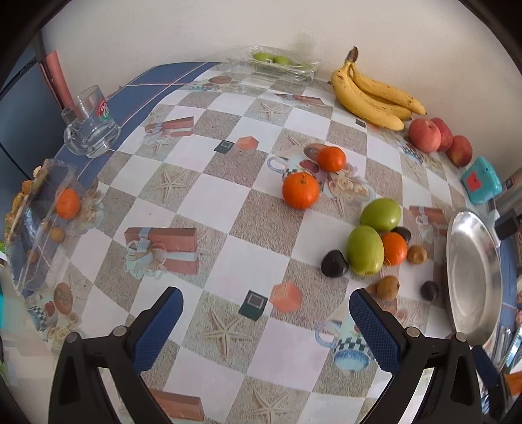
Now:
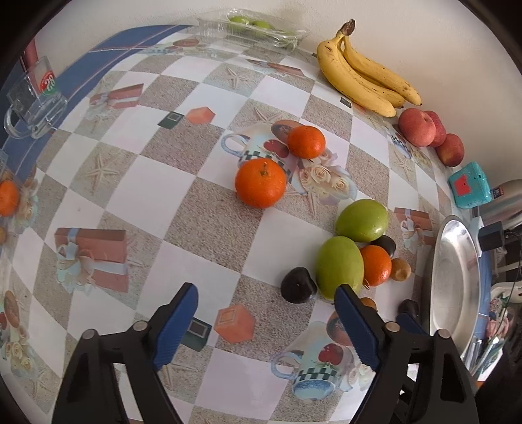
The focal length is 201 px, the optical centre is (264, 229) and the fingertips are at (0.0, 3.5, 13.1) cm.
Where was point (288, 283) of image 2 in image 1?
[326, 261]
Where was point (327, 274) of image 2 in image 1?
[355, 254]
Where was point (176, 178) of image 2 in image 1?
[235, 190]
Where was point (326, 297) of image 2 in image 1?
[356, 272]
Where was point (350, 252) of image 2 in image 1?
[372, 235]
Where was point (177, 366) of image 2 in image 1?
[235, 335]
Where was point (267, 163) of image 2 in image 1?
[304, 175]
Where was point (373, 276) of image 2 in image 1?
[392, 256]
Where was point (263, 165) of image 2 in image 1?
[302, 176]
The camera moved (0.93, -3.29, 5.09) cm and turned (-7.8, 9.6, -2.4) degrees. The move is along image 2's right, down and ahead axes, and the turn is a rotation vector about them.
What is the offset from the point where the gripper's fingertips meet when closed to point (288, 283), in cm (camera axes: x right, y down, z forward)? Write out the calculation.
Match in image 1: (326, 261)
Lens distortion: small
Without the rotation = (326, 261) rotated by (7.8, -9.6, 2.4) degrees = (289, 234)
Shift in y = 234 - 283 = -49 px
Pixels from centre = 234 - 229 = 5 px
Depth = (focal length * move down - pixels from centre * move ahead) / shift = (201 * (-3.29) - 5 * 5.09) / (-49) = (-661.29 - 25.45) / (-49) = -686.74 / (-49) = 14.0 cm
Right of the camera = (x - centre x) * depth / focal length = (288 - 264) * 14.0 / 201 = 1.7 cm
Down from the camera = (y - centre y) * depth / focal length = (283 - 229) * 14.0 / 201 = 3.8 cm
From the fingertips = (right, down, depth) - fingertips = (1.7, 3.8, 14.0) - (0.0, 3.5, 13.1) = (1.7, 0.3, 0.9) cm
Between the fingers? maybe
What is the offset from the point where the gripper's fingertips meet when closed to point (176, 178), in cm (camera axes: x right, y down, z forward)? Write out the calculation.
Match in image 1: (235, 190)
Lens distortion: too large to triangulate
Estimated depth ≈ 15.9 cm
Right of the camera ≈ -7.7 cm
Down from the camera ≈ -4.5 cm
From the fingertips = (right, down, depth) - fingertips = (-7.7, -4.5, 15.9) - (0.0, 3.5, 13.1) = (-7.7, -8.0, 2.8) cm
Between the fingers? no
